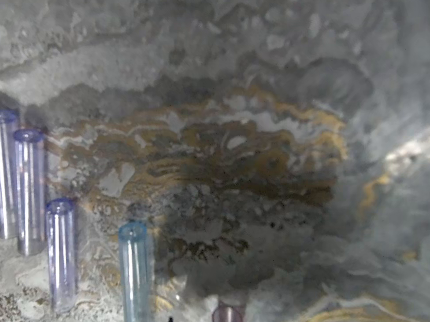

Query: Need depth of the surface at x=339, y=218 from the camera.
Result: 0.084 m
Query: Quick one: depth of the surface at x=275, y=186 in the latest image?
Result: 0.084 m
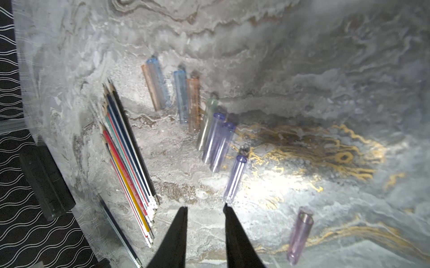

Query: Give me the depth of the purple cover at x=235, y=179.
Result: 0.143 m
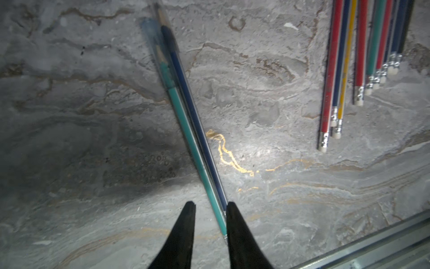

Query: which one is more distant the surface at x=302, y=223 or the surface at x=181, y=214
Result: the surface at x=302, y=223
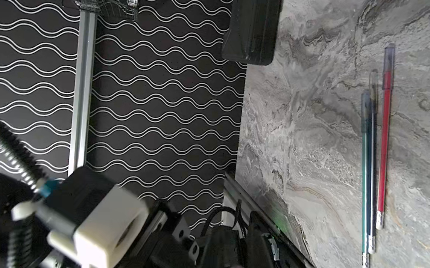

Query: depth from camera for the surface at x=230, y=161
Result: 0.769 m
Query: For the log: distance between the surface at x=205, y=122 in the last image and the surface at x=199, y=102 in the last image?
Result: 0.054 m
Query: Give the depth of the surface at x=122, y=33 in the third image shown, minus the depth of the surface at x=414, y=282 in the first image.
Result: 0.023 m
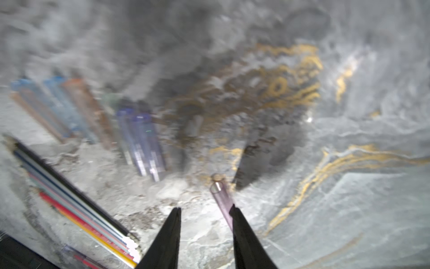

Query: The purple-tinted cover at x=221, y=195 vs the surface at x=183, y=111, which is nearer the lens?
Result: the surface at x=183, y=111
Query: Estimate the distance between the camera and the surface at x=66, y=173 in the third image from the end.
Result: 0.115 m
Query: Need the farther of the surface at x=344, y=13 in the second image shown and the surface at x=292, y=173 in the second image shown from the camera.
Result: the surface at x=292, y=173 in the second image shown
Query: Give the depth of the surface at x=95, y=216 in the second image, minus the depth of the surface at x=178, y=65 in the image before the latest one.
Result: -0.243 m
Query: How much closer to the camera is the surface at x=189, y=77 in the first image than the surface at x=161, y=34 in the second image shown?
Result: 0.064 m
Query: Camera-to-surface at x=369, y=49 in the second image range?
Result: 0.077 m
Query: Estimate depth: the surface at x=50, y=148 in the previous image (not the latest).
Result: 0.630 m
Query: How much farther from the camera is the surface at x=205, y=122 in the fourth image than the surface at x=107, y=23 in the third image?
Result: 0.617 m
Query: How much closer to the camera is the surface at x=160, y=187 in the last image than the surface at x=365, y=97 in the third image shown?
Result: 0.033 m
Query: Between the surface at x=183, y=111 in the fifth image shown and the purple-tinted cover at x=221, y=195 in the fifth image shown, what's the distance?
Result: 0.063 m
